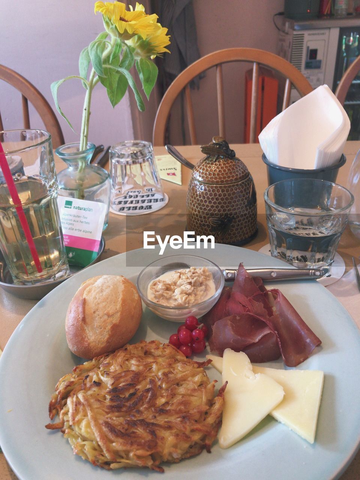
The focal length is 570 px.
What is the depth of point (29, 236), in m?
0.542
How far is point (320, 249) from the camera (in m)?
0.553
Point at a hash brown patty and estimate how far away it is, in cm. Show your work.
Pixel: (138, 408)
Edges: (50, 412), (222, 404)
Span in the image = √((222 − 50)² + (412 − 404)²) = 172 px
Actual span ≈ 12.8 cm
Distance from the camera = focal length × actual span / span in the image = 570 × 12.8 / 172 = 42.4 cm
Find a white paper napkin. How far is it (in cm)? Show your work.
Pixel: (308, 132)
Edges: (267, 158), (343, 109)
Span in the image = √((343 − 267)² + (158 − 109)²) = 90 px
Actual span ≈ 9.5 cm
Distance from the camera = focal length × actual span / span in the image = 570 × 9.5 / 90 = 60.2 cm
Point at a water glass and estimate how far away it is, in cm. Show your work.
Pixel: (306, 219)
Edges: (299, 267), (313, 179)
Span in the image = √((313 − 299)² + (267 − 179)²) = 89 px
Actual span ≈ 8.7 cm
Distance from the camera = focal length × actual span / span in the image = 570 × 8.7 / 89 = 55.7 cm
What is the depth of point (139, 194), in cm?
72.7
